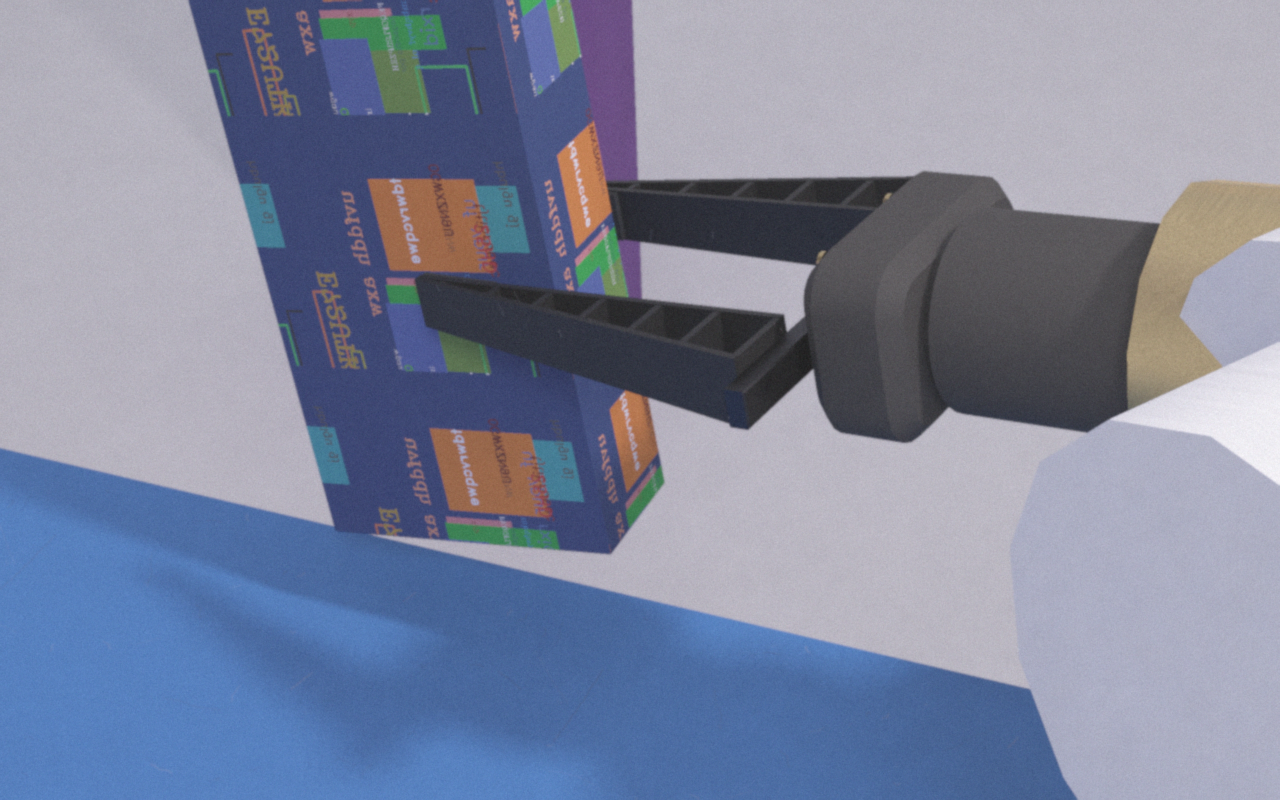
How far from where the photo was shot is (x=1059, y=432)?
7.113ft

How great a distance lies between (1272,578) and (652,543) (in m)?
1.743

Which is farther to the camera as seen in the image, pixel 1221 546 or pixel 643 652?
pixel 643 652

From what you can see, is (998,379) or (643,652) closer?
(998,379)

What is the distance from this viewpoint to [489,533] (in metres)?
0.672

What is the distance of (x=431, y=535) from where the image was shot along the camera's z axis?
68.2 centimetres

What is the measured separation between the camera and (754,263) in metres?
2.419

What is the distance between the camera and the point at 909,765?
2.149 ft

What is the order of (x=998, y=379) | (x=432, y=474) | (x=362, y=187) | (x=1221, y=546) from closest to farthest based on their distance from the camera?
(x=1221, y=546) < (x=998, y=379) < (x=362, y=187) < (x=432, y=474)

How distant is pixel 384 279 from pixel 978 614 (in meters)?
1.391

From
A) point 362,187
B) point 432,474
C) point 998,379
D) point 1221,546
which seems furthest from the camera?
point 432,474

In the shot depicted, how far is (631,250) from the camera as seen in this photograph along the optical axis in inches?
89.87

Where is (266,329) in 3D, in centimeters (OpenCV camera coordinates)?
(-38.4, -7.2, 234.5)

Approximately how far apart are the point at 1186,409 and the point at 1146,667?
0.143ft

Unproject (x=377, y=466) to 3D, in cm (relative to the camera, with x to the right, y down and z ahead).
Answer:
(-7.8, 2.0, 67.6)

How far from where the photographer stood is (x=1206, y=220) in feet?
1.630

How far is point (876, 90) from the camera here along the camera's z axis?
8.903 feet

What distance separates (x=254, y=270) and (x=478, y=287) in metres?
1.871

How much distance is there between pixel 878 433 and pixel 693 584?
1.466 m

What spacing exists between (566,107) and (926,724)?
20.9 cm

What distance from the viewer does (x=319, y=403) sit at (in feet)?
2.209

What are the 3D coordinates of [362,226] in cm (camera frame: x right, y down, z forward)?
(-7.7, -4.8, 63.3)

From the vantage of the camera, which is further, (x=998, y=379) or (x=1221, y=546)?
(x=998, y=379)
